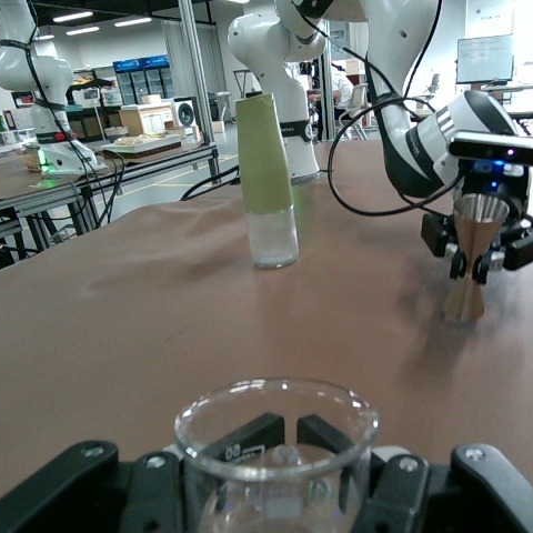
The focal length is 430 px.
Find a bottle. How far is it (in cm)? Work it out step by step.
Location: (262, 156)
Edges: (254, 96), (276, 267)
Apparent size = sqrt((276 - 254)^2 + (267 - 96)^2) = 172 px
True size: about 23.3 cm
Depth = focal length * true size / apparent size = 430 * 23.3 / 172 = 58.2 cm
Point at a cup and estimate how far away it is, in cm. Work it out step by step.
Location: (294, 474)
Edges: (184, 455), (369, 455)
Apparent size = 369 - 184 = 185 px
True size: about 4.6 cm
Depth = focal length * true size / apparent size = 430 * 4.6 / 185 = 10.7 cm
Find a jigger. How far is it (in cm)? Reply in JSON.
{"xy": [480, 213], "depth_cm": 35.2}
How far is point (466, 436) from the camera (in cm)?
31.6
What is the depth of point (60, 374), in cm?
42.4
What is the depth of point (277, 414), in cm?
14.8
